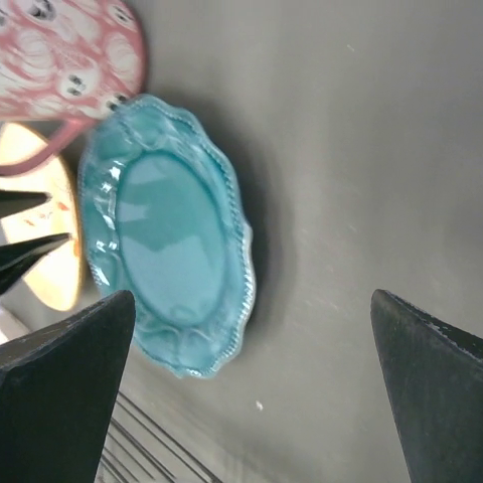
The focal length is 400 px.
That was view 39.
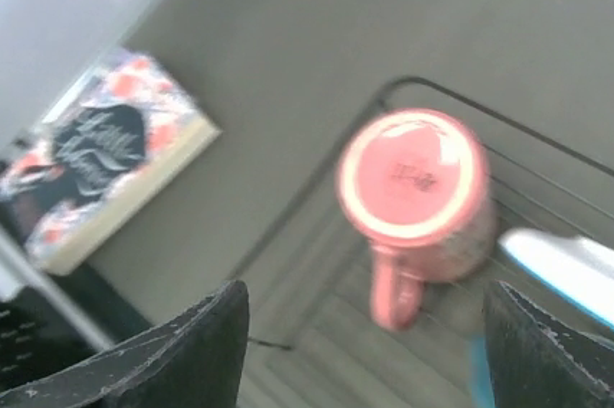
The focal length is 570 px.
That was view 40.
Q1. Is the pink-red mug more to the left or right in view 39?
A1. Left

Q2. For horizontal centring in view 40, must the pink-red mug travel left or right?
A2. Left

